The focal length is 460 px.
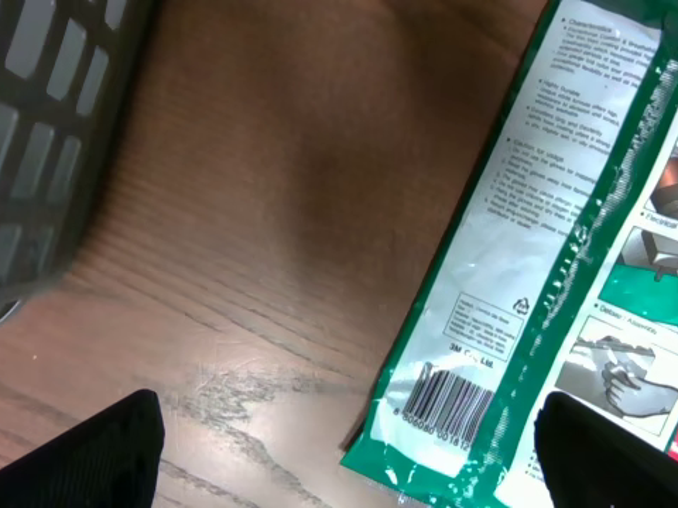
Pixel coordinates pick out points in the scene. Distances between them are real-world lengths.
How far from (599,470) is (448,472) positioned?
16.4 centimetres

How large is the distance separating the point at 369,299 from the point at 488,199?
0.250 ft

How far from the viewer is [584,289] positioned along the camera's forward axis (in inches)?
8.41

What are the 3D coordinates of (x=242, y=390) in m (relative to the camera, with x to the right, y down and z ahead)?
(-0.049, 0.069, 0.232)

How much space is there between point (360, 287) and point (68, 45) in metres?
0.155

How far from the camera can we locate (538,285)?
0.216 metres

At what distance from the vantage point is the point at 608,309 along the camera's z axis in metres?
0.212

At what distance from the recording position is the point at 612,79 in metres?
0.214

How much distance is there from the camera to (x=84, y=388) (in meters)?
0.232

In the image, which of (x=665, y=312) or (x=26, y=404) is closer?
(x=665, y=312)

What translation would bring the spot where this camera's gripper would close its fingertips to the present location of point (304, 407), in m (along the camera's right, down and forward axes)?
(-0.018, 0.044, 0.138)

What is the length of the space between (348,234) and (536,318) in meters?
0.099

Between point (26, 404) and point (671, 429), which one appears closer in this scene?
point (671, 429)

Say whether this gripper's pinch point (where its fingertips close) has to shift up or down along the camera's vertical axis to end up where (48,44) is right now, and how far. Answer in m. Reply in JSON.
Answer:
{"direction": "up", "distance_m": 0.100}

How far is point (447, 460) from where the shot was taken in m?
0.219

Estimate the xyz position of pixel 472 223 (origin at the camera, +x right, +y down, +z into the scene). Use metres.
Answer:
(0.064, -0.015, 0.221)

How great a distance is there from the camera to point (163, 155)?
0.232 m

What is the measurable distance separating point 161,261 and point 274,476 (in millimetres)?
123

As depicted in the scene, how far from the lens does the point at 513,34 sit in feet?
0.766

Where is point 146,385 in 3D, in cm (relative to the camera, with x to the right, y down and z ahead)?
(-9.7, 6.7, 23.2)

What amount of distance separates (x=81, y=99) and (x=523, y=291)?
206 millimetres

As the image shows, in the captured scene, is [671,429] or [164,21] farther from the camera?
[164,21]

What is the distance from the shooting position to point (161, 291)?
0.232m

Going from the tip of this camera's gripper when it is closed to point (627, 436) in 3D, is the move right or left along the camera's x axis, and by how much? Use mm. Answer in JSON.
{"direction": "right", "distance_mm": 45}

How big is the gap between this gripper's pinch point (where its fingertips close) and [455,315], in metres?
0.137
